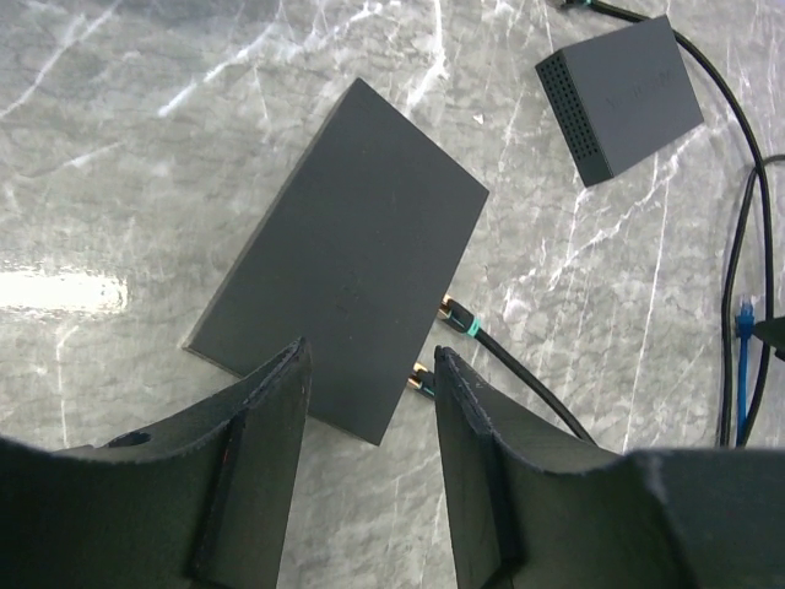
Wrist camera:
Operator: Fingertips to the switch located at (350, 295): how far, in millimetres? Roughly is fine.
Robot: 83 mm
